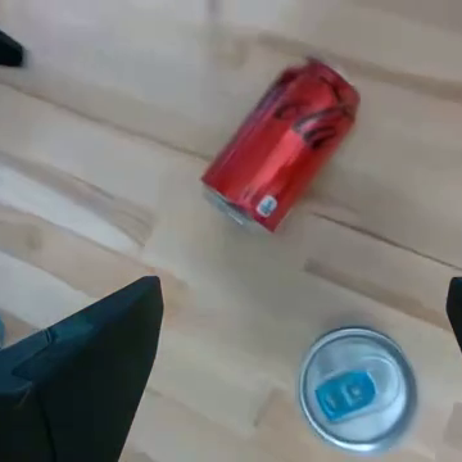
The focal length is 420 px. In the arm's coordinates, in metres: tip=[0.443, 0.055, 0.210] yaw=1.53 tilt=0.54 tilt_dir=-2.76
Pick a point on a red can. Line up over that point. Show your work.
Red can: at (257, 179)
Where the gripper would land: (359, 289)
Offset right in the image ≈ -0.062 m
Offset up in the image ≈ 0.072 m
Image right, in the arm's axes = (cos(yaw), sin(yaw)) = (cos(1.53), sin(1.53)) = (0.041, 0.999)
Image up, in the arm's axes = (-sin(yaw), cos(yaw)) = (-0.999, 0.041)
Move = offset right · image right + offset up · image up = -0.062 · (0.041, 0.999) + 0.072 · (-0.999, 0.041) = (-0.074, -0.059) m
New position = tip + move = (0.443, 0.055) + (-0.074, -0.059) = (0.369, -0.004) m
Length of the move = √((-0.074)² + (-0.059)²) = 0.095 m
Lined up to begin with (within 0.02 m)? 0.095 ≥ 0.02, so no
